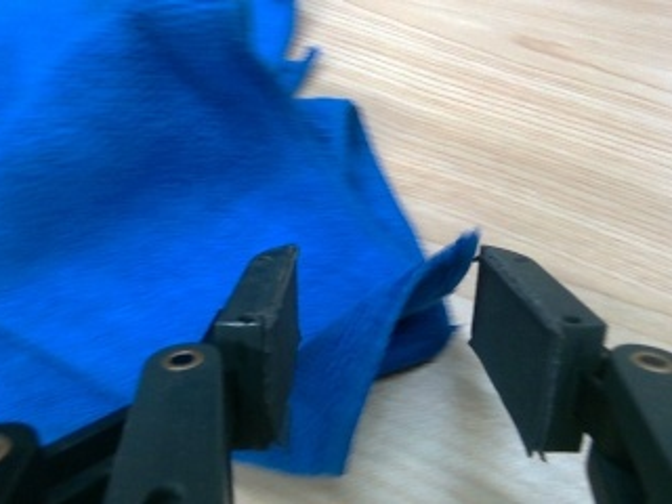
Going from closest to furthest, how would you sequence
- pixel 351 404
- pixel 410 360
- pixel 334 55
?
pixel 351 404, pixel 410 360, pixel 334 55

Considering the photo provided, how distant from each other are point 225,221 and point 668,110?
162 millimetres

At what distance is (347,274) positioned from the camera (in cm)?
13.0

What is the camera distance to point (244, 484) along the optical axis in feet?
0.379

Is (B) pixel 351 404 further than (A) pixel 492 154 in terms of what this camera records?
No

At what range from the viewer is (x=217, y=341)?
6.9 cm

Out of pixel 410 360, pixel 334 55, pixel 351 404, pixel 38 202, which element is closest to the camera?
pixel 351 404

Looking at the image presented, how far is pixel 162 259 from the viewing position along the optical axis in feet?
0.458

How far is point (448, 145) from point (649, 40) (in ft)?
0.323

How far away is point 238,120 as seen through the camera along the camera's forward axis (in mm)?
165

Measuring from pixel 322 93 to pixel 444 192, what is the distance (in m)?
0.067

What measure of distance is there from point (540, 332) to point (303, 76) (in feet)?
0.499

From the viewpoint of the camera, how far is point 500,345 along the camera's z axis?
84 mm

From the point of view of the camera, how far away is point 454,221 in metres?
0.148

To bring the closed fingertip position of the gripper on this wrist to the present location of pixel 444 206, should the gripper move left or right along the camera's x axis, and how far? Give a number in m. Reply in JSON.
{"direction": "right", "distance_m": 0.024}

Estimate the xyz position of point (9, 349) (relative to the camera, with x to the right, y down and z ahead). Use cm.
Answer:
(-9.4, 2.8, 13.2)

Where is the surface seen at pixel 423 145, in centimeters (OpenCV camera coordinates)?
(3.2, -3.9, 16.5)

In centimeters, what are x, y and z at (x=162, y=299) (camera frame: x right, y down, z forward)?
(-4.9, 1.3, 12.9)

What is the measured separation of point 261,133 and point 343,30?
0.239 ft

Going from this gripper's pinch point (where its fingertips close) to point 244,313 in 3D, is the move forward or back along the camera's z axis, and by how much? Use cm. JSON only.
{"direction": "back", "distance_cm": 4.1}

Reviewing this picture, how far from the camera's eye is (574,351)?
0.066m

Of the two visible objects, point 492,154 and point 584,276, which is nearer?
point 584,276

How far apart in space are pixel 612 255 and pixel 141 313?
0.454 feet

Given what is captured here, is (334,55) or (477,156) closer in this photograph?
(477,156)

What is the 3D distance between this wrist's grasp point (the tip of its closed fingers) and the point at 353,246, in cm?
2.4

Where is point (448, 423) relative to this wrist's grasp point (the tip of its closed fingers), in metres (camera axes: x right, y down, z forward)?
(0.018, 0.039, 0.007)

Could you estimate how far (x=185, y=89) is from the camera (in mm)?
162
